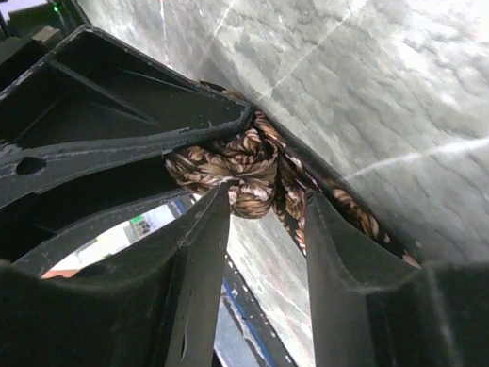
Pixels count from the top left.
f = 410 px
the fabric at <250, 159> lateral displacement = Left by 0.6 centimeters
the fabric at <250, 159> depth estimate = 15.7 centimeters
